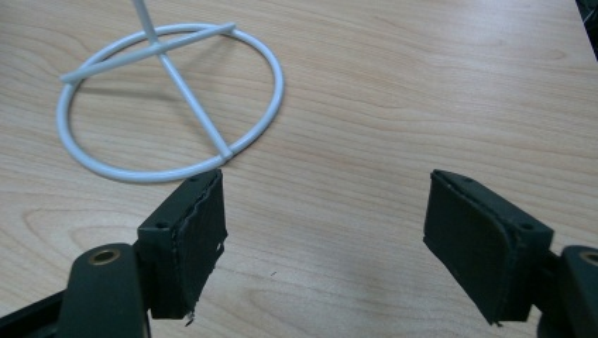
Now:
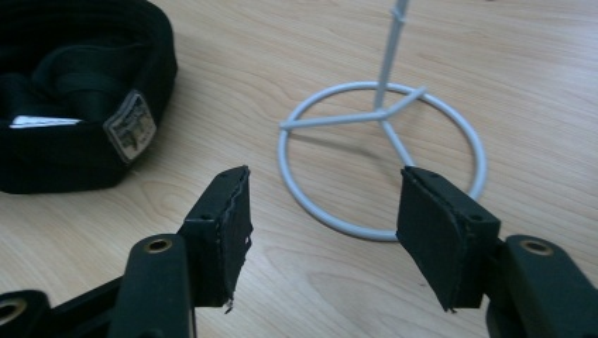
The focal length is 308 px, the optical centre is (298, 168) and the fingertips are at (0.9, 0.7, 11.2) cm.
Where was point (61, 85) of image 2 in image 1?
out of view
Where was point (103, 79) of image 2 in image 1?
out of view
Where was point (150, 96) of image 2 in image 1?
out of view
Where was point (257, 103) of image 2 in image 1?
[46, 60]
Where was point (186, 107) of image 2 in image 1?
out of view
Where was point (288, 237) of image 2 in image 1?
[56, 196]
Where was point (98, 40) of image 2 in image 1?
out of view
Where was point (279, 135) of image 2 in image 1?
[62, 90]
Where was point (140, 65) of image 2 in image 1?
out of view
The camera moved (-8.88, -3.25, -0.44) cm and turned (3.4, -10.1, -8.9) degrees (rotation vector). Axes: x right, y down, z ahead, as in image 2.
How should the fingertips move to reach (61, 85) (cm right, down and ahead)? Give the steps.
In image 1: out of view, so can't triangulate
Estimated depth ≈ 21.0 cm
Right of the camera ≈ -16.4 cm
Down from the camera ≈ -5.8 cm
From the fingertips = (right, down, depth) - fingertips = (-16.4, -5.8, 21.0) - (0.9, 0.7, 11.2) = (-17.3, -6.5, 9.8) cm
Would the fingertips close on that exact spot? no
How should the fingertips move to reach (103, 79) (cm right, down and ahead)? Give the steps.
In image 1: out of view, so can't triangulate
Estimated depth ≈ 21.6 cm
Right of the camera = (x - centre x) · depth / focal length = (103 - 298) · 21.6 / 308 = -13.7 cm
Down from the camera = (y - centre y) · depth / focal length = (79 - 168) · 21.6 / 308 = -6.2 cm
From the fingertips = (right, down, depth) - fingertips = (-13.7, -6.2, 21.6) - (0.9, 0.7, 11.2) = (-14.6, -6.9, 10.4) cm
Would the fingertips close on that exact spot? no
